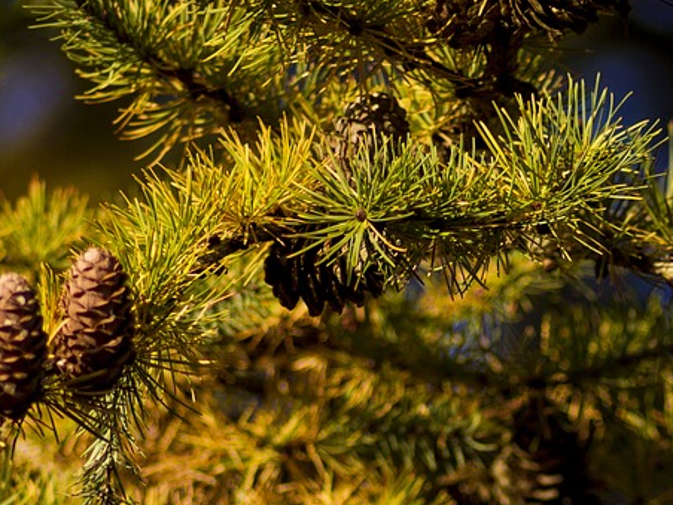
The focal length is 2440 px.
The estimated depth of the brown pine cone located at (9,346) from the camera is 49.7 cm.
